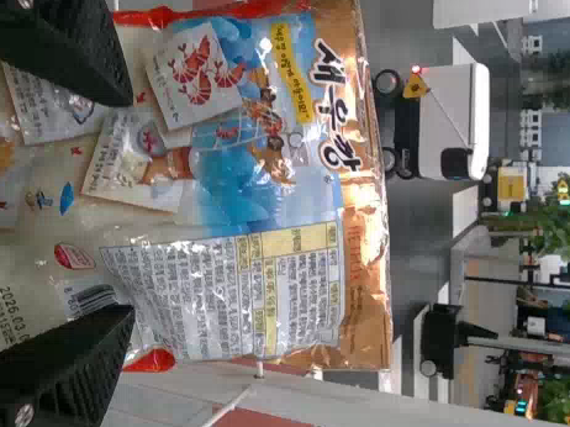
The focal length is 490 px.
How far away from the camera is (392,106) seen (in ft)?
10.719

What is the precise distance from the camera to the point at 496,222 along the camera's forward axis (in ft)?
23.824

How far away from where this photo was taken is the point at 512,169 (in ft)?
23.537

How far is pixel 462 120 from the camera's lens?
2.968m

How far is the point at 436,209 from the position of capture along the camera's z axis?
5183mm

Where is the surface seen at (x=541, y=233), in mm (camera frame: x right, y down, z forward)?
(3825, 306, 7022)

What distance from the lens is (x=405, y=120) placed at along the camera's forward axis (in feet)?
10.419

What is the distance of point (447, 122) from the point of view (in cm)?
301.3

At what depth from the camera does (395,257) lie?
13.582 feet

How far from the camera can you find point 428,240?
195.12 inches
